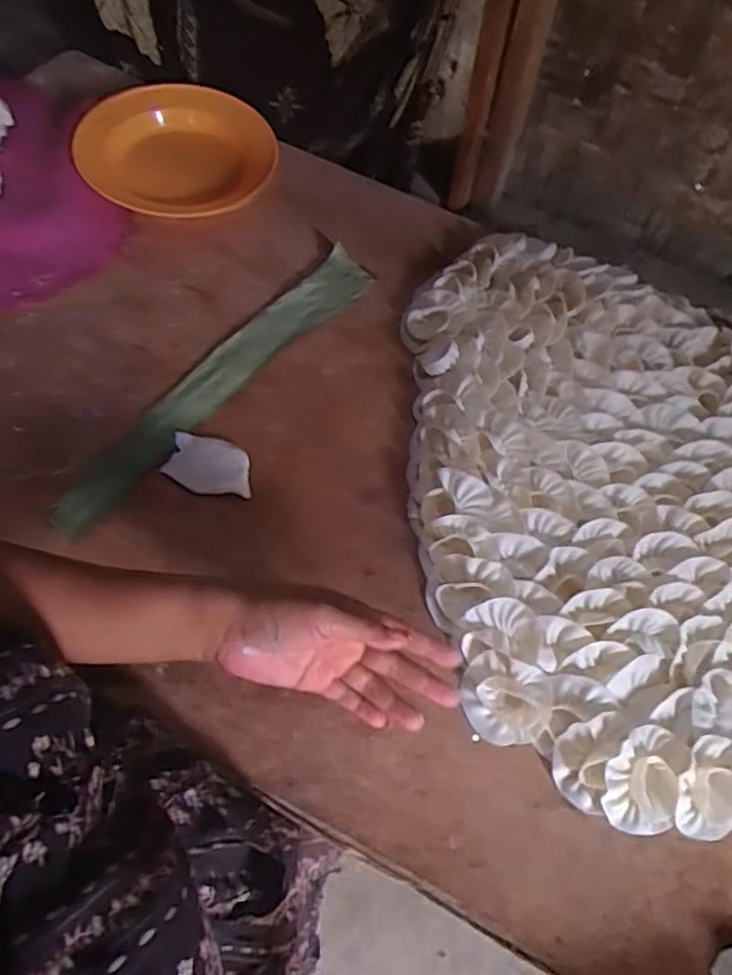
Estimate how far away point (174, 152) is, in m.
0.76
